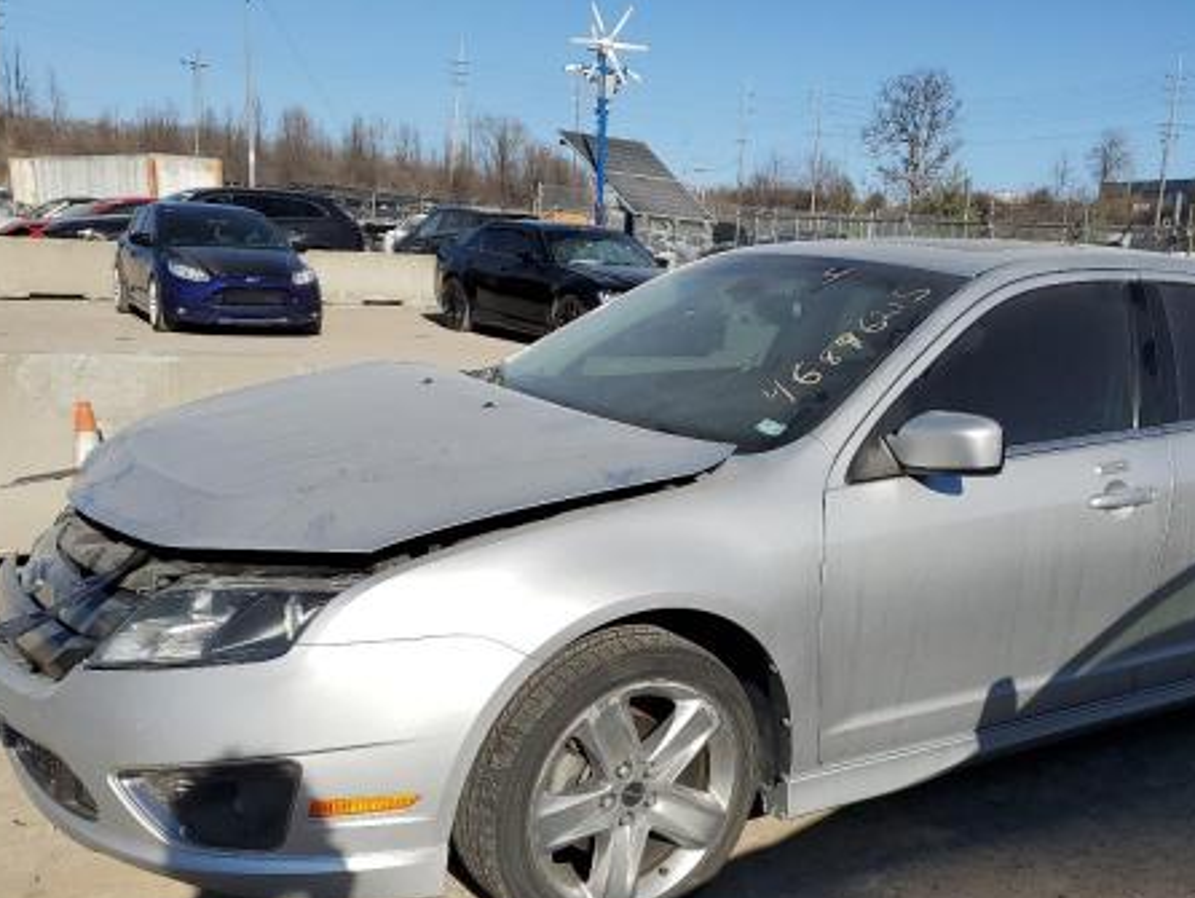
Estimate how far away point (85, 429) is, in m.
5.17
